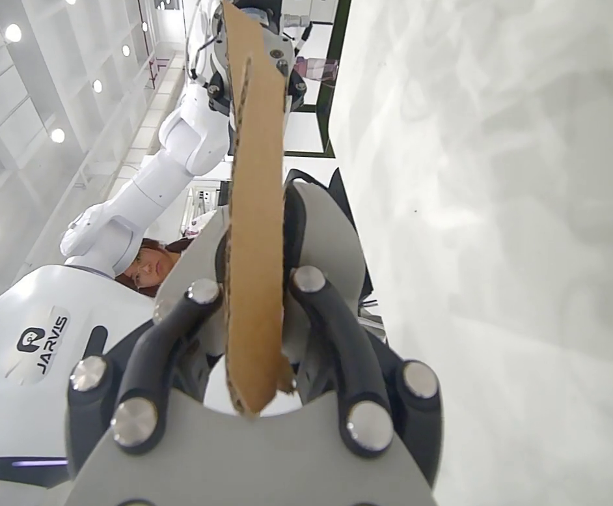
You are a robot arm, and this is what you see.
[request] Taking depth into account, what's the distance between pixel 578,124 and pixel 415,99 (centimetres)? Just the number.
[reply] 19.7
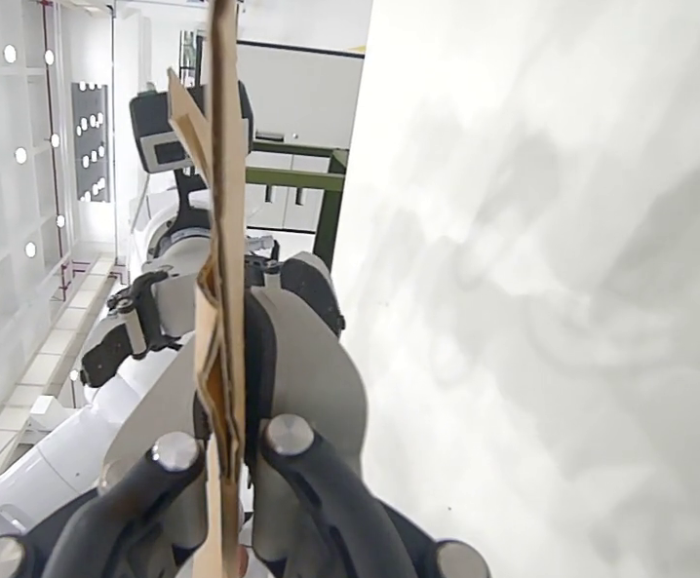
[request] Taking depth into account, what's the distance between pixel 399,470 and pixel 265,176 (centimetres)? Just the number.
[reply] 64.0
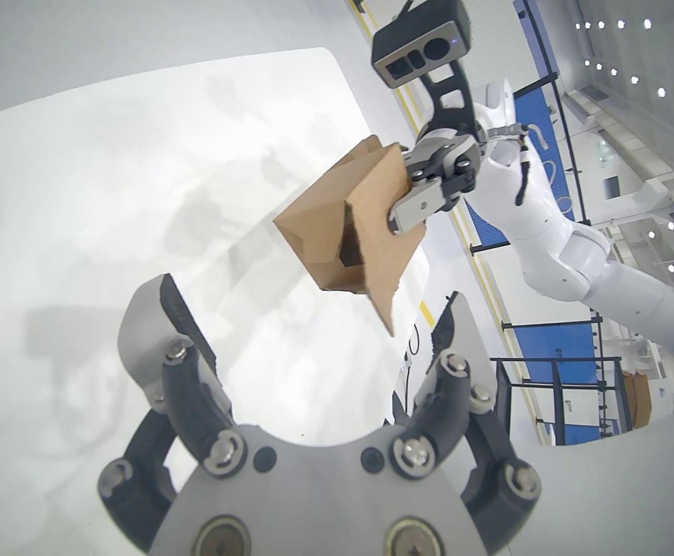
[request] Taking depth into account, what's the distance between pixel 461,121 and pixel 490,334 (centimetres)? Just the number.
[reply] 357.3
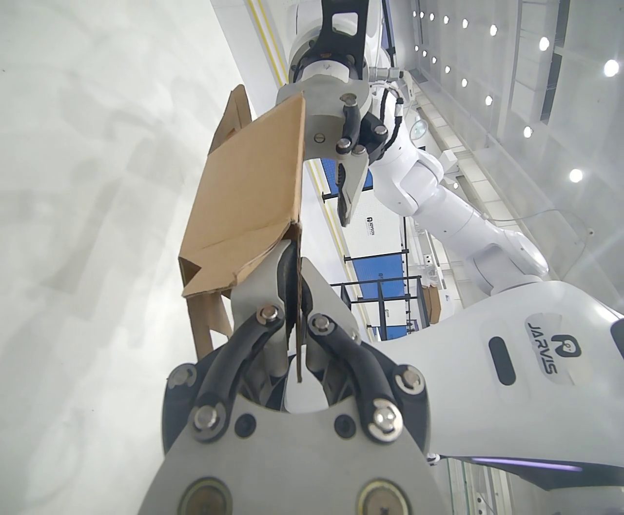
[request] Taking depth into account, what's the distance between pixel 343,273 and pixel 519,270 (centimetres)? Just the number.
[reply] 373.4
